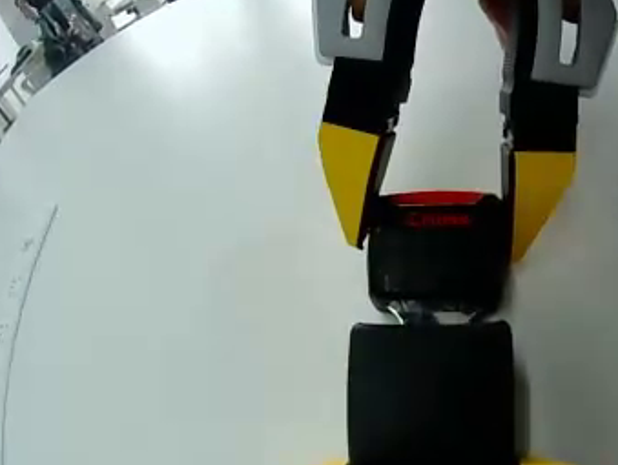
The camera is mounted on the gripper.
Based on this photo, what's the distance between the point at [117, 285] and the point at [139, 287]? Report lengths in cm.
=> 2.2 cm.
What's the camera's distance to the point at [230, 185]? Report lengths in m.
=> 0.217 m.
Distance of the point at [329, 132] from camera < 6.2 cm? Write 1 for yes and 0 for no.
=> 0
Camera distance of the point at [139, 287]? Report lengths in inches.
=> 8.0 in.
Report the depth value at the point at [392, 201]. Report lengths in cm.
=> 13.9 cm.
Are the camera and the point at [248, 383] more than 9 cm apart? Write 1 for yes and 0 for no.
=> 1
